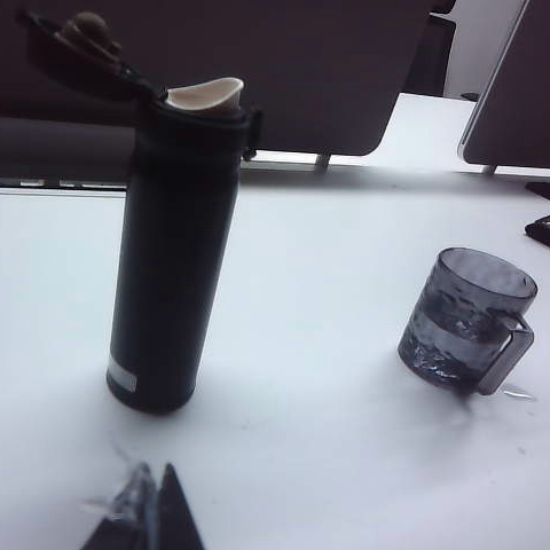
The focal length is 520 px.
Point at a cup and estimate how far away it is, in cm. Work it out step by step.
Location: (465, 320)
Edges: (445, 388), (502, 258)
Size in pixels = sqrt((502 - 445)^2 + (388 - 258)^2) = 142 px
Real size: about 11.9 cm
Depth = focal length * real size / size in pixels = 520 * 11.9 / 142 = 43.6 cm
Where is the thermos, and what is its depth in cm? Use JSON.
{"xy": [175, 245], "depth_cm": 28.5}
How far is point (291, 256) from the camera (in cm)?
58.9
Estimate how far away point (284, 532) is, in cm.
29.4
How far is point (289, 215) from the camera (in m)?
0.685
